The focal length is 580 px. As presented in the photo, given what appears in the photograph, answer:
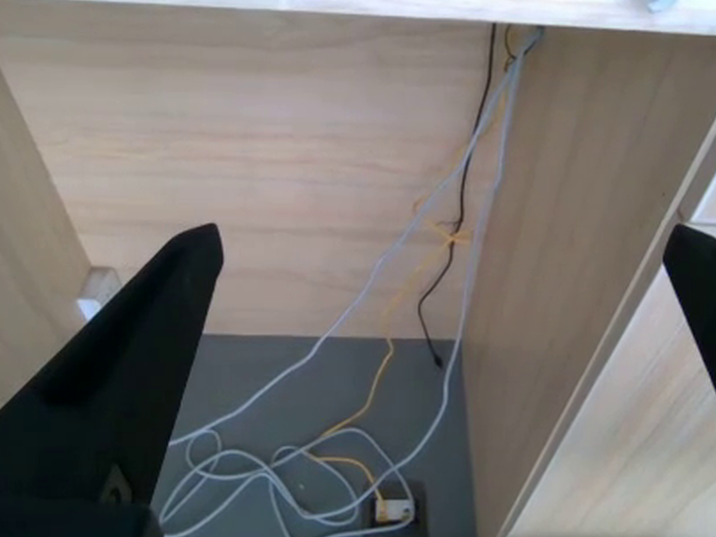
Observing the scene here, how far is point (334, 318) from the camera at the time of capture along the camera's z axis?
1.267m

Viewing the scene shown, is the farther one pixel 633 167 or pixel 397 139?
pixel 397 139

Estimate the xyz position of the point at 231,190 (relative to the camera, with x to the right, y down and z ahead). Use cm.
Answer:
(-21.3, -13.3, 103.2)

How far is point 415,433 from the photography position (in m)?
1.164

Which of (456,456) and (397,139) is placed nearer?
(397,139)

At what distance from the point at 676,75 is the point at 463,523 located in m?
0.902

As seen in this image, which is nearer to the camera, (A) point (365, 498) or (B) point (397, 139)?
(B) point (397, 139)

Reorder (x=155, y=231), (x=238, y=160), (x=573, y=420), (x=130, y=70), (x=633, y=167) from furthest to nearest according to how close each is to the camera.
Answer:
1. (x=155, y=231)
2. (x=238, y=160)
3. (x=130, y=70)
4. (x=573, y=420)
5. (x=633, y=167)

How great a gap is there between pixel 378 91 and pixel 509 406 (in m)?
0.495

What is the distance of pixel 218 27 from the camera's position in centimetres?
82.5

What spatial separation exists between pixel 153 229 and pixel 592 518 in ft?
2.842

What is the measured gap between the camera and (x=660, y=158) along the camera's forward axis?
40.0 centimetres

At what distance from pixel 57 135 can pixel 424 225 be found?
0.613 metres

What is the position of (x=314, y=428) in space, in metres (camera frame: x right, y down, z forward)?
(-0.081, 0.316, 1.182)

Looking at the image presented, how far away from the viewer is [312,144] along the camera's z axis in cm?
95.1

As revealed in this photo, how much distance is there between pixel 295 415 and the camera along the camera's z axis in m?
1.201

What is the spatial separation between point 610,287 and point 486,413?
544mm

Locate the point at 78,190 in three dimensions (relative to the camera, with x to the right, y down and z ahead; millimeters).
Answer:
(-474, -134, 1054)

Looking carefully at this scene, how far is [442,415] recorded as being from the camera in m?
1.182

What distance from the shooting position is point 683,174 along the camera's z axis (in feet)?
1.207

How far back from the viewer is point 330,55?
0.840 metres

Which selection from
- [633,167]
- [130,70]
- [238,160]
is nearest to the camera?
[633,167]

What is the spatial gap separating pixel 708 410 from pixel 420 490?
663mm
